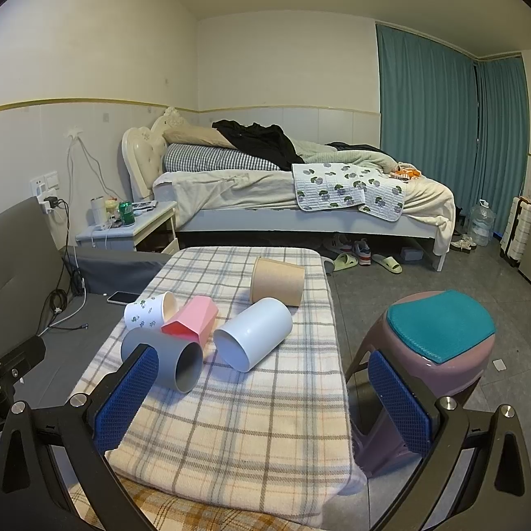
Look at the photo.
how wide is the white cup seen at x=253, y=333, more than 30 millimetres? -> yes
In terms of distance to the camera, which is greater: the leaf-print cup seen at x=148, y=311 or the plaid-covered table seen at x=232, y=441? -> the leaf-print cup
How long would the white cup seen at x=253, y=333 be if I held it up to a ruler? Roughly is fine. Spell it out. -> one hundred seventeen millimetres
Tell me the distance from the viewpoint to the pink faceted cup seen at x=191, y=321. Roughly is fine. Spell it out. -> three hundred forty-two millimetres
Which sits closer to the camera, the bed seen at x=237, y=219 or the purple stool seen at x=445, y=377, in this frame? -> the purple stool
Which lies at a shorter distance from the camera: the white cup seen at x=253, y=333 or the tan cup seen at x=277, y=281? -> the white cup
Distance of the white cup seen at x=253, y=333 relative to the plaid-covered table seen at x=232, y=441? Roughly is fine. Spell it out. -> one hundred thirty-nine millimetres
